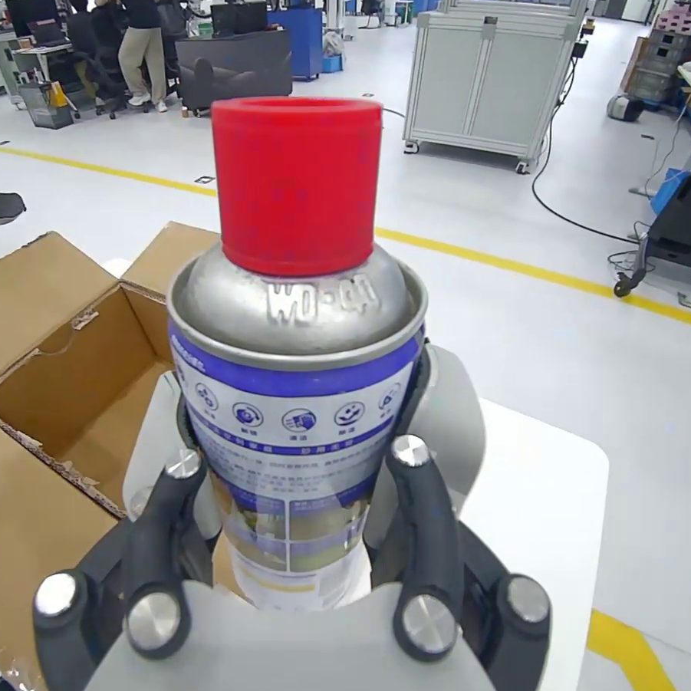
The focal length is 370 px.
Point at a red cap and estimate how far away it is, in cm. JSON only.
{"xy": [294, 164], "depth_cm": 6.2}
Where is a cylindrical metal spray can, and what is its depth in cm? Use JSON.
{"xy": [298, 324], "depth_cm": 7.1}
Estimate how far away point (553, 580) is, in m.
0.385
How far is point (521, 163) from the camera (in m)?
2.338
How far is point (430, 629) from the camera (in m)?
0.055
